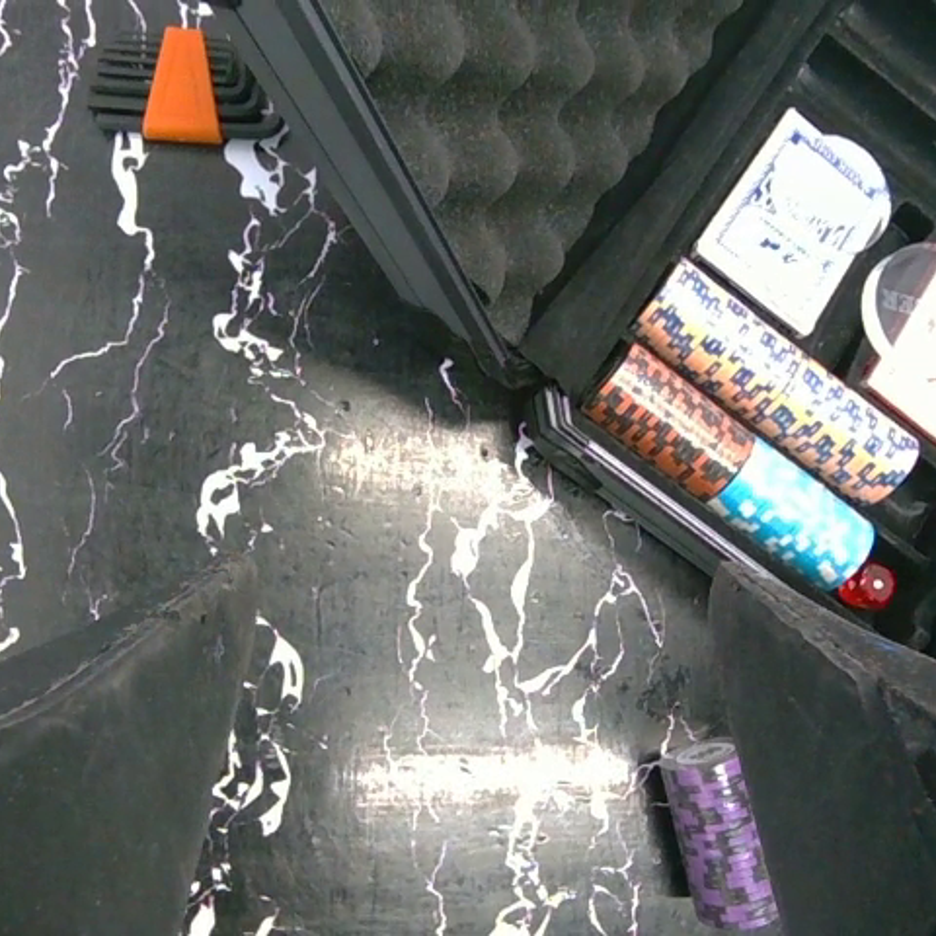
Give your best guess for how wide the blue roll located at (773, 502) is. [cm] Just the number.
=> 3.6
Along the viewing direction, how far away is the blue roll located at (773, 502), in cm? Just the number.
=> 35.2
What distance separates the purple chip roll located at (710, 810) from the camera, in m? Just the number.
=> 0.340
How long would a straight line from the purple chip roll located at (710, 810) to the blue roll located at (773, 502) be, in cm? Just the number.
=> 12.8
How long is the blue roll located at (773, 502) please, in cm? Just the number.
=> 6.6
